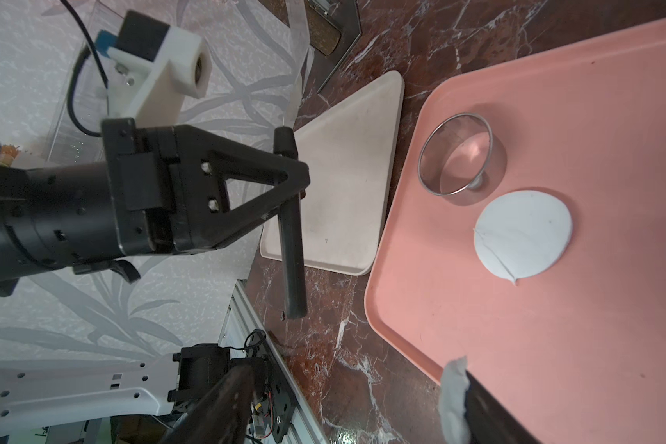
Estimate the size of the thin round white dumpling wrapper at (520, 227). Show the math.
Real size: about 6.2 cm
Opposite edges: (506, 194), (540, 272)
Size in the image = sqrt((540 - 506)^2 + (272 - 194)^2) = 85 px
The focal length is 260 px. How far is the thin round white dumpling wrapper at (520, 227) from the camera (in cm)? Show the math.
Distance from the camera = focal length * real size / size in the image = 260 * 6.2 / 85 = 19.0 cm
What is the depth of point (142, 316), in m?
0.622
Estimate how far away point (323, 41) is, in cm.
53.3
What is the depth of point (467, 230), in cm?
24.3
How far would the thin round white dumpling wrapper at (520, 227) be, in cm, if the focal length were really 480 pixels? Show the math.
Distance from the camera = focal length * real size / size in the image = 480 * 6.2 / 85 = 35.0 cm
